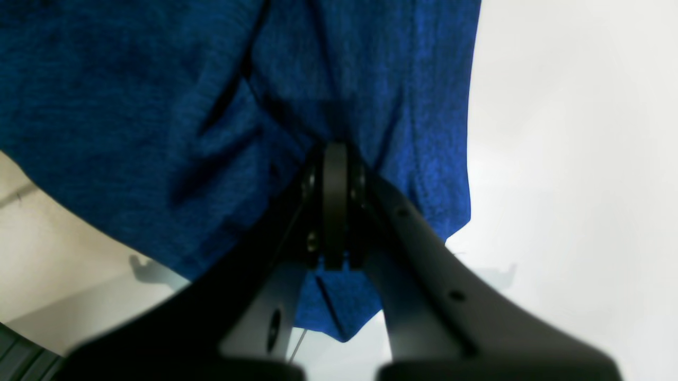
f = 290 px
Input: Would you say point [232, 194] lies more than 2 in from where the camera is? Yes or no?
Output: Yes
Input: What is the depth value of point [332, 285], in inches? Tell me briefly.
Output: Point [332, 285] lies at roughly 5.1 in from the camera.
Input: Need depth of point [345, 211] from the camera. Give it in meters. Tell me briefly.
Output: The depth of point [345, 211] is 0.091 m.
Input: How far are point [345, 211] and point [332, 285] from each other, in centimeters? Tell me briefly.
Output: The Euclidean distance from point [345, 211] to point [332, 285] measures 5.2 cm.
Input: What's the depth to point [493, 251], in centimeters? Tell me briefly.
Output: From the viewpoint of this photo, point [493, 251] is 12.9 cm away.
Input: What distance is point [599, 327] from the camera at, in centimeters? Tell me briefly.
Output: The estimated depth of point [599, 327] from the camera is 14.7 cm.
